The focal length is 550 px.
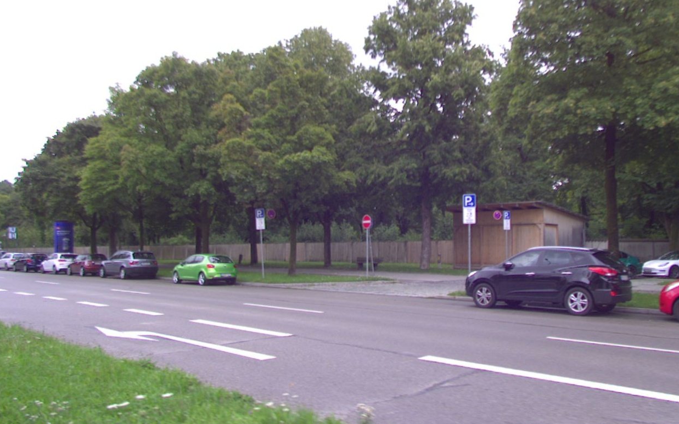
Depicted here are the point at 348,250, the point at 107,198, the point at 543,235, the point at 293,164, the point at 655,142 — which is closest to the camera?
the point at 655,142

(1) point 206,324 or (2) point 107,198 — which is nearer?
(1) point 206,324

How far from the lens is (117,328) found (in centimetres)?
1041

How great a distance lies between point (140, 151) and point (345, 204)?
12.2 metres

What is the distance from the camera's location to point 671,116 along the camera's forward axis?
14.1 metres

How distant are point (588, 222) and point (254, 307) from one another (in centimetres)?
2714

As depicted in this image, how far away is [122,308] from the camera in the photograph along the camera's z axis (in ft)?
48.5

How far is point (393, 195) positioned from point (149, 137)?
14.5m

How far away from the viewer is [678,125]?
41.4 feet

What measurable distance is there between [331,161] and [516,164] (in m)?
18.4

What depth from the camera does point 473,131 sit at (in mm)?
28262

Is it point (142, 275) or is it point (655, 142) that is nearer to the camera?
point (655, 142)

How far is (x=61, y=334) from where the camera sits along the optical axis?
961cm

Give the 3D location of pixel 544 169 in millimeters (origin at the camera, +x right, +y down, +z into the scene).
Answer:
(14676, -3000, 38185)

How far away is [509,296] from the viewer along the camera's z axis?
1394cm

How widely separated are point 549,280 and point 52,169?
40.1 m

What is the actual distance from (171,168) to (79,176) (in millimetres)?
9552

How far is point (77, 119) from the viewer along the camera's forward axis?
45.1m

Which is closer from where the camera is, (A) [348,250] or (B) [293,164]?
(B) [293,164]

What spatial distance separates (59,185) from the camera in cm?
4067

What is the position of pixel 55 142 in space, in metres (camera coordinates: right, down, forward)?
(-21.19, -5.03, 43.42)

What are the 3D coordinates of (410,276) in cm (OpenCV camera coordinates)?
(374, 331, 2837)

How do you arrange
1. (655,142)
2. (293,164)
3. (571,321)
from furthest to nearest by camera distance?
(293,164) > (655,142) > (571,321)
